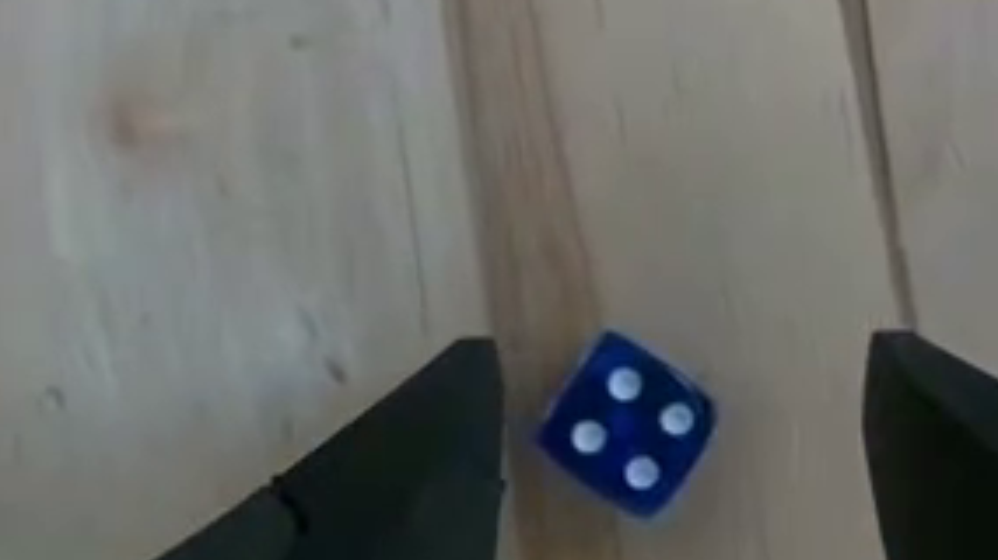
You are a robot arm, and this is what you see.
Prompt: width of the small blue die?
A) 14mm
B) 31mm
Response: A

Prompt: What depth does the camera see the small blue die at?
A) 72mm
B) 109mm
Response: B

